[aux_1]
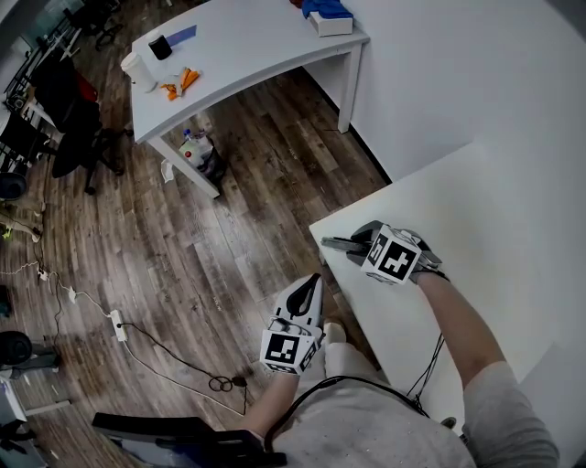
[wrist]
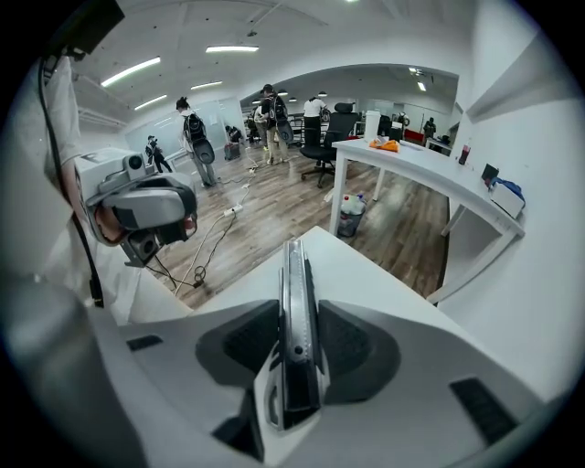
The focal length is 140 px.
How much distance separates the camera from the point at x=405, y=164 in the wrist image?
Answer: 0.46 metres
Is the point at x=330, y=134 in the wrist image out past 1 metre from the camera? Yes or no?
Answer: Yes
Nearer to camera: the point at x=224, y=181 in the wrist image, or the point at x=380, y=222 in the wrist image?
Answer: The point at x=380, y=222 in the wrist image
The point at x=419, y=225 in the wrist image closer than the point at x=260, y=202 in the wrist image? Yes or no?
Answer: Yes
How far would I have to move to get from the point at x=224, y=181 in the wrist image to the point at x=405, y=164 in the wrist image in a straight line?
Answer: 2.67 metres
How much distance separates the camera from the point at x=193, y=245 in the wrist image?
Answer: 1.23 metres
